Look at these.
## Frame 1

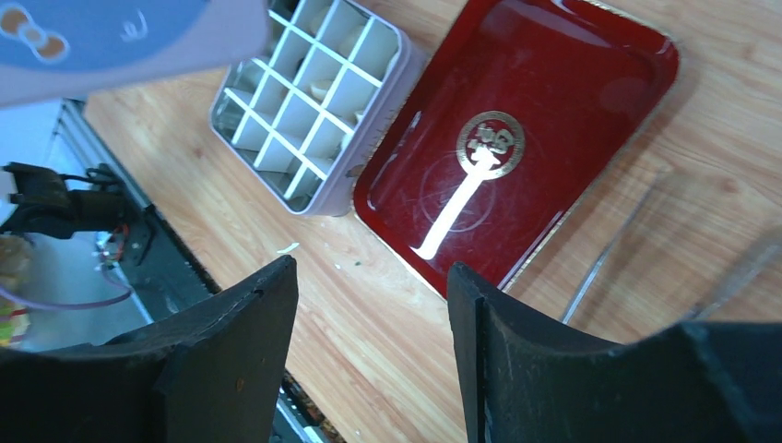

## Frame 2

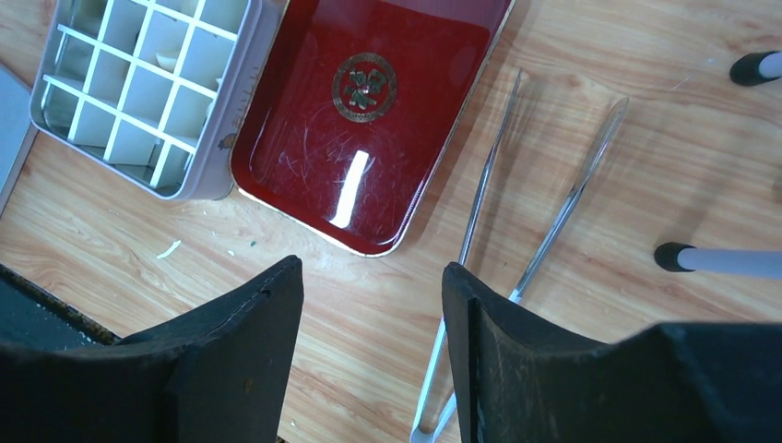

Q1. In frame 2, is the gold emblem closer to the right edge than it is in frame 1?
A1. no

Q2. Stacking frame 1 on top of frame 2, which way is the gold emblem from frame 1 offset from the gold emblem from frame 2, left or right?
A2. right

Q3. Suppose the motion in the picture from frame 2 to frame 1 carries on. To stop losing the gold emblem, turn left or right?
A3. right

